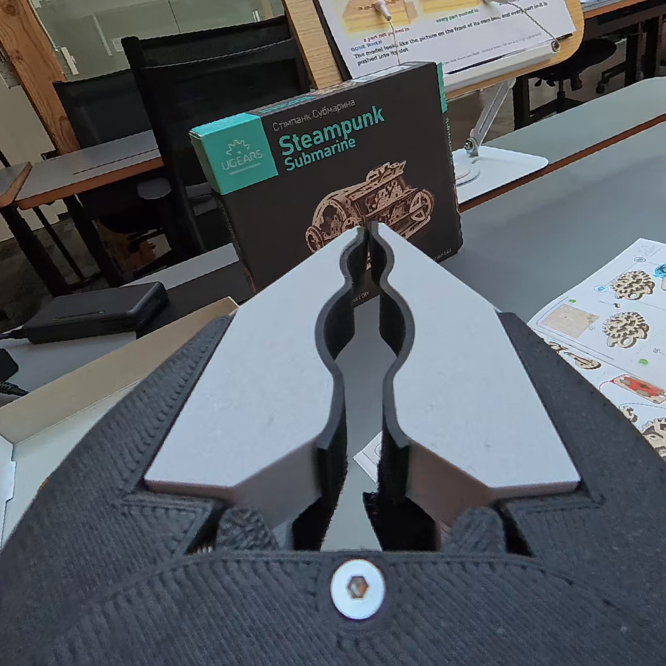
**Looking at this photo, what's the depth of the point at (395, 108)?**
0.323 meters

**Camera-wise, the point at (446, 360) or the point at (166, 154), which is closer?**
the point at (446, 360)

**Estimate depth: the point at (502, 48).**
0.434 meters

